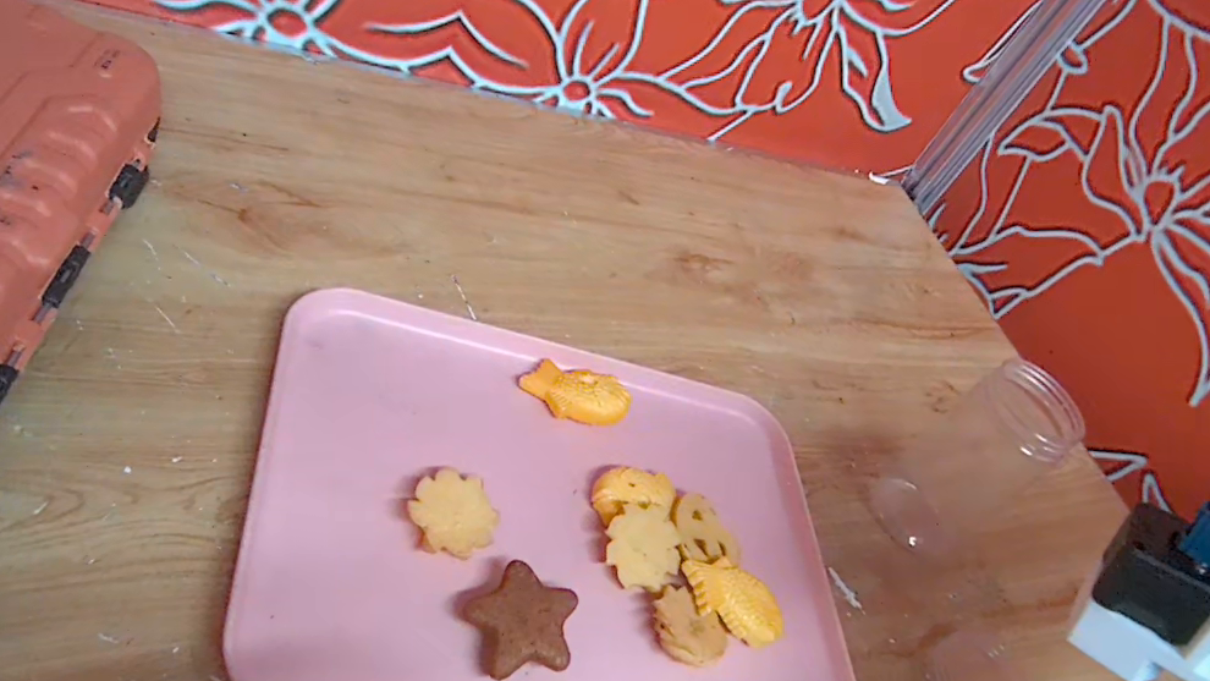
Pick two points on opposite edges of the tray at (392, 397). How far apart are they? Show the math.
Actual size ≈ 31.0 cm
Edge pixels: (250, 493), (835, 610)
Apparent size = √((835 − 250)² + (610 − 493)²) = 597 px
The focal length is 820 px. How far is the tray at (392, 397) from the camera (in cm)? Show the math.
Distance from the camera = focal length × actual size ÷ apparent size = 820 × 31.0 ÷ 597 = 42.6 cm
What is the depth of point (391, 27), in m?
0.588
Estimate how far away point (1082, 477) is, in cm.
71.1
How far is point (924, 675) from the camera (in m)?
0.481
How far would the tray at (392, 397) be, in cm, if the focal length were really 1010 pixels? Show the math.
Distance from the camera = focal length × actual size ÷ apparent size = 1010 × 31.0 ÷ 597 = 52.4 cm
